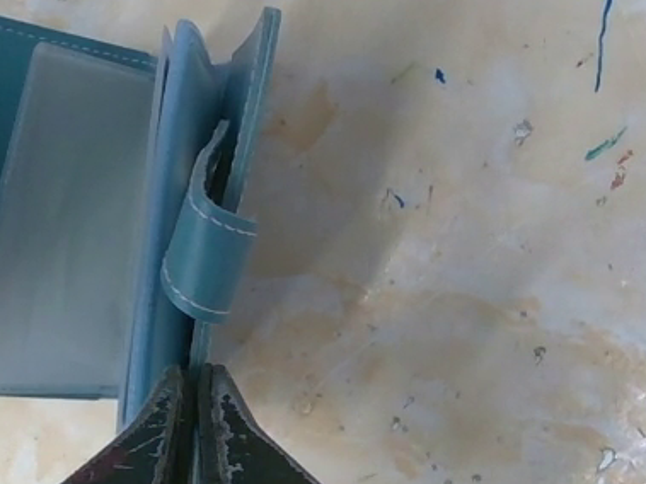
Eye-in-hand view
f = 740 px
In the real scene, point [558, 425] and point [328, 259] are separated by 7.3 centimetres, point to point.
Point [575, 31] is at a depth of 19.6 centimetres.
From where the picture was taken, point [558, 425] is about 19.6 centimetres away.
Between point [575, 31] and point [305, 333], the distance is 10.4 centimetres.
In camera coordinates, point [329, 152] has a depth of 21.0 centimetres.
